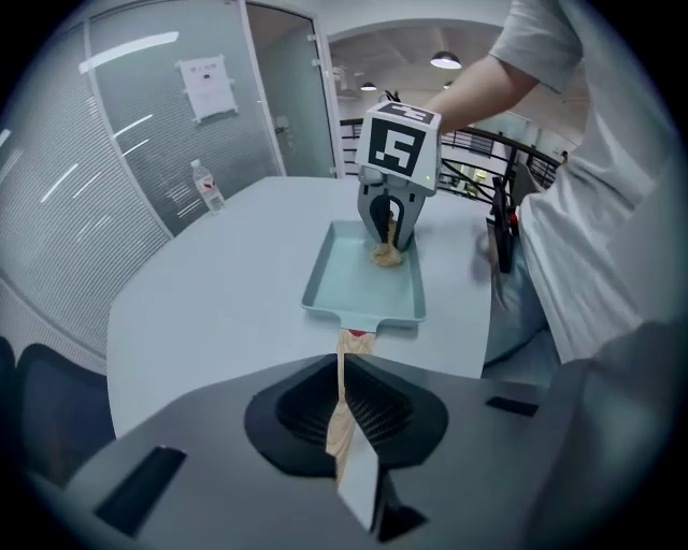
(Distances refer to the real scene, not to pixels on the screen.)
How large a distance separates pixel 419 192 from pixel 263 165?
131.7 cm

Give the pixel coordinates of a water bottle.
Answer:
(208, 185)

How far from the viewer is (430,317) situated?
0.681 ft

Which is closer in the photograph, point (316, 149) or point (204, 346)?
point (204, 346)

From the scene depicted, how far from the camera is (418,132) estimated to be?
107mm

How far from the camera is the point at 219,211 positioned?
0.511 meters

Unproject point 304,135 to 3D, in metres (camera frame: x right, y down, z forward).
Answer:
(-0.402, -1.530, 1.441)

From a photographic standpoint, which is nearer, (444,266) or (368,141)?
(368,141)

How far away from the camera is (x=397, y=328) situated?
20.6 centimetres

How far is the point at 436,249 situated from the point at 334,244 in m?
0.198

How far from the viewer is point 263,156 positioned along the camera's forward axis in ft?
3.266

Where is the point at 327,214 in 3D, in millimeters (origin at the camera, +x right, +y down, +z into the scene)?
(-35, -151, 389)

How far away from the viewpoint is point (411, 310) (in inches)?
8.41

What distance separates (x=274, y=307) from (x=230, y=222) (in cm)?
37.5

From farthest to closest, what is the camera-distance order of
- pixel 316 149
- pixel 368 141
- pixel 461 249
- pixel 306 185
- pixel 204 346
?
pixel 316 149, pixel 306 185, pixel 461 249, pixel 204 346, pixel 368 141

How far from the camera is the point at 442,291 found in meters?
0.230

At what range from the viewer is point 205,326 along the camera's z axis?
223 mm

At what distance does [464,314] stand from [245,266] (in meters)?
0.399
